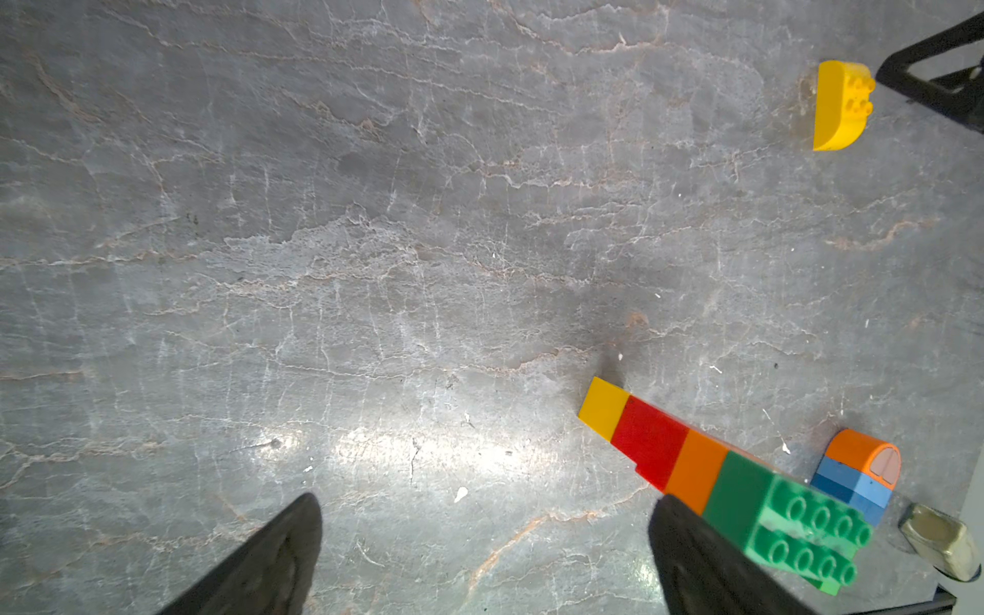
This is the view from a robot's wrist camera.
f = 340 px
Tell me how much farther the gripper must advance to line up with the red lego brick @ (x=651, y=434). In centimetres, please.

7.4 centimetres

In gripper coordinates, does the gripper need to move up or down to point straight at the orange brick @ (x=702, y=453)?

down

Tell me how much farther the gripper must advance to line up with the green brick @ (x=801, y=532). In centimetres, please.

1.6 centimetres

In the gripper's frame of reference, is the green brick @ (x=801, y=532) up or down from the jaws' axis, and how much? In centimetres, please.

down by 3.7 centimetres

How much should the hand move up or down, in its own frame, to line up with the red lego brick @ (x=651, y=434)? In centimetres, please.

down by 5.0 centimetres

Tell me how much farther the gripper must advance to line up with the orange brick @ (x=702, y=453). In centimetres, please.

4.6 centimetres

